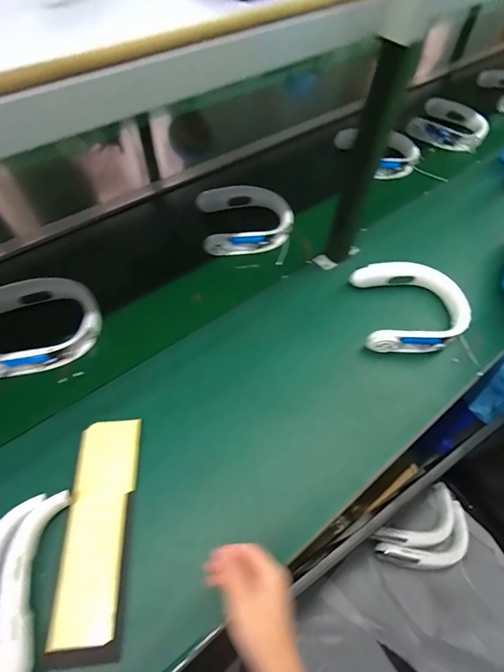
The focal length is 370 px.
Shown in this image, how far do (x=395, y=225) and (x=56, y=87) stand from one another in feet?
2.250

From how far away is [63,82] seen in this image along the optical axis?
309 millimetres

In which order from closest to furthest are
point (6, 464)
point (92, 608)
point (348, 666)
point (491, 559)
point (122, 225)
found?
point (92, 608) → point (6, 464) → point (348, 666) → point (491, 559) → point (122, 225)

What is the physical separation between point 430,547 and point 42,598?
742 millimetres

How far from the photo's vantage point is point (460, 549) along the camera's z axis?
800mm

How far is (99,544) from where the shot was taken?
0.508 m

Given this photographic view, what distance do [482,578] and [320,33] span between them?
103.8cm

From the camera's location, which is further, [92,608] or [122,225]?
[122,225]

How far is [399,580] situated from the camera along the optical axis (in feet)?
2.548

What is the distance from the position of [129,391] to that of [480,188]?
3.484 ft

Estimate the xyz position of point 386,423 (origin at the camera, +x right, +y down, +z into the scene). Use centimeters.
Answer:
(29.7, 19.3, 80.8)

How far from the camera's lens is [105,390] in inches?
25.57

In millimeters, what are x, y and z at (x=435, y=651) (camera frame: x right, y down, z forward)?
(346, 597, 695)

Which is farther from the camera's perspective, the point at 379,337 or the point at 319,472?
the point at 319,472

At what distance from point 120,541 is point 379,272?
651mm

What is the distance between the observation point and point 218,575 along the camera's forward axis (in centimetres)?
38.0

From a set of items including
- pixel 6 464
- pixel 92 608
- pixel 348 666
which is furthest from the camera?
pixel 348 666

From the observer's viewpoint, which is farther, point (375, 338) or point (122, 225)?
point (122, 225)

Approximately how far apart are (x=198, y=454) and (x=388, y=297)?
0.527m

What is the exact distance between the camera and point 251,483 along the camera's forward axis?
0.796 m

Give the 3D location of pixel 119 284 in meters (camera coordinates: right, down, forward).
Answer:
(-0.444, -0.173, 1.227)

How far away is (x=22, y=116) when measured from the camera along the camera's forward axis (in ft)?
1.012

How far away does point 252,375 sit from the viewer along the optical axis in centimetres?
78.3
